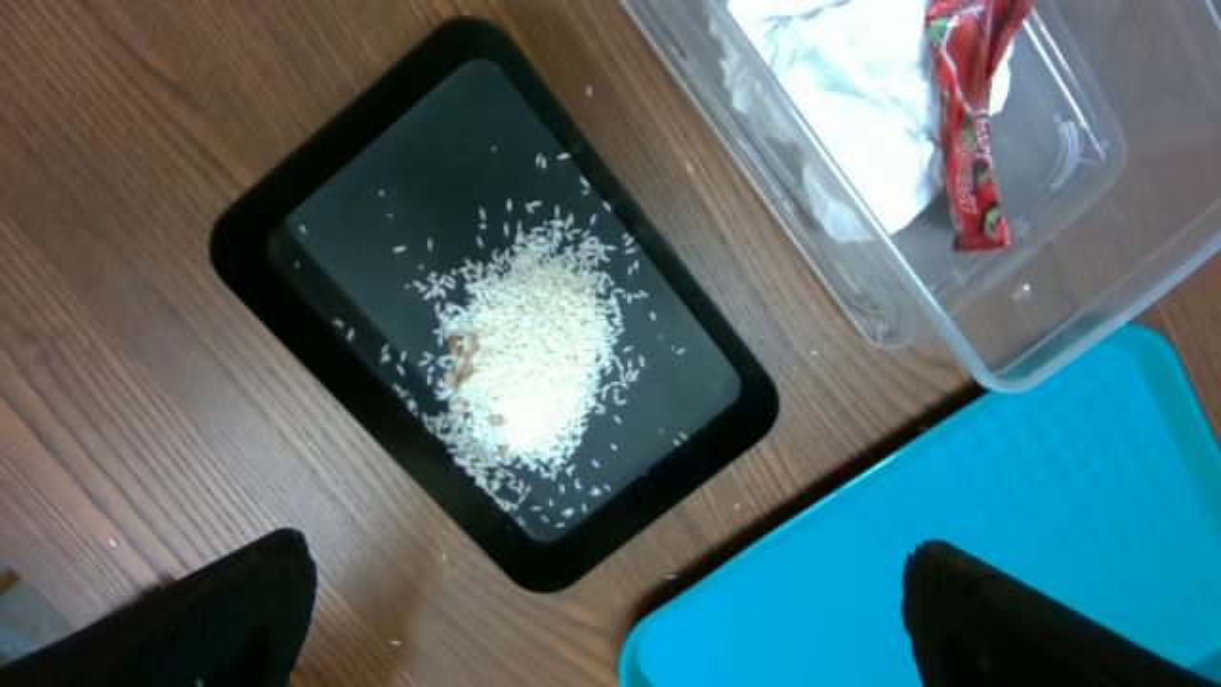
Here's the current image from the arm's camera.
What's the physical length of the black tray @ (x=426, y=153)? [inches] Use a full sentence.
The longest measurement of the black tray @ (x=426, y=153) is around 11.6 in.

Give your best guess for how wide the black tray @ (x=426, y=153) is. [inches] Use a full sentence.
For the black tray @ (x=426, y=153), the width is 8.1 in.

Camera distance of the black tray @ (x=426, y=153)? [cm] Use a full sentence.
The black tray @ (x=426, y=153) sits 34.1 cm from the camera.

